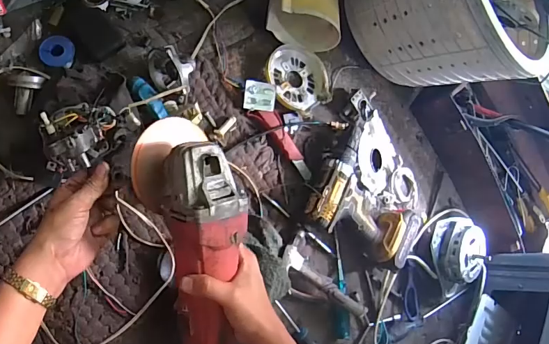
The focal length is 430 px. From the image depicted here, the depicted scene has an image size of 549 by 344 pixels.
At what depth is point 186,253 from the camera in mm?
393

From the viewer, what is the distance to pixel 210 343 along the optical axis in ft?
1.365

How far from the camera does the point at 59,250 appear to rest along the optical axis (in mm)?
352

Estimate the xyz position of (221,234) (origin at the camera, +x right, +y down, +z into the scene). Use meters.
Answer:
(-0.049, 0.057, 0.393)

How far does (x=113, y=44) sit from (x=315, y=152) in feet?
1.253

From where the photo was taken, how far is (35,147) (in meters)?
0.537

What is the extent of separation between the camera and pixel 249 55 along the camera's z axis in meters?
0.743

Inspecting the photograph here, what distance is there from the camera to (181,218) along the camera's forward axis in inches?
15.25

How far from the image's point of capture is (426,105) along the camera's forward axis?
85.5 centimetres

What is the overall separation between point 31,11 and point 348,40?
581mm

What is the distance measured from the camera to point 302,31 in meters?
0.773

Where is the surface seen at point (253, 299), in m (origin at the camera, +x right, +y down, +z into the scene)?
(-0.018, 0.120, 0.401)

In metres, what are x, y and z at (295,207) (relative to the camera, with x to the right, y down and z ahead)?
(0.035, 0.058, 0.726)

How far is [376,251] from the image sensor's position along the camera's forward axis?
0.754 meters
